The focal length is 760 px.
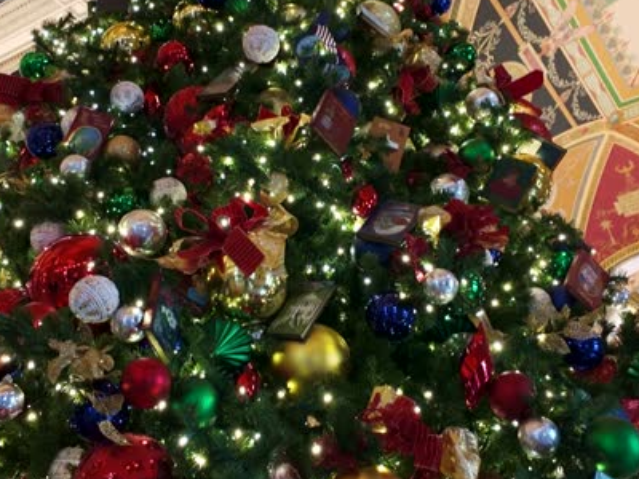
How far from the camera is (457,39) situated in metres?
2.59

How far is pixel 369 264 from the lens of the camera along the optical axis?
162cm

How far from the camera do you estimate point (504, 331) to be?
1.63m

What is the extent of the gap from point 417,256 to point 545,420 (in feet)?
1.40

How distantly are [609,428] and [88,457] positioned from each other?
2.98ft

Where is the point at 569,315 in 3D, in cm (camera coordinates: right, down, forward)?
(58, 18, 178)

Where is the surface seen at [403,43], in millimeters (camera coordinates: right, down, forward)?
(249, -581, 2229)

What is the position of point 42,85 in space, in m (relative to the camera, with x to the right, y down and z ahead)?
(-0.76, -0.42, 2.05)

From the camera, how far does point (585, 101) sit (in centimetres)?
824

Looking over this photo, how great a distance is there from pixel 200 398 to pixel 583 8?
700cm

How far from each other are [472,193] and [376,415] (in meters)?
1.03

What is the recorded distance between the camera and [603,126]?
8.55 metres

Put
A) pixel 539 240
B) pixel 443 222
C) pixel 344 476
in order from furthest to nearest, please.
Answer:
pixel 539 240 > pixel 443 222 > pixel 344 476

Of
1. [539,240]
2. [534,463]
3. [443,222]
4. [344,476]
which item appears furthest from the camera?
[539,240]

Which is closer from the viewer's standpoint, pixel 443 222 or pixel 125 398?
pixel 125 398

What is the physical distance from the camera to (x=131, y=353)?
1.29 m

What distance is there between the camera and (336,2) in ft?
6.85

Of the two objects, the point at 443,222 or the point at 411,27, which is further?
the point at 411,27

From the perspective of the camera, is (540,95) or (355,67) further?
(540,95)

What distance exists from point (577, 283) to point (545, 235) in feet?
0.90

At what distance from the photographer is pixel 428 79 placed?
7.36 feet

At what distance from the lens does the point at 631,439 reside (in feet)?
4.51

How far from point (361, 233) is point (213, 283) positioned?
36 cm
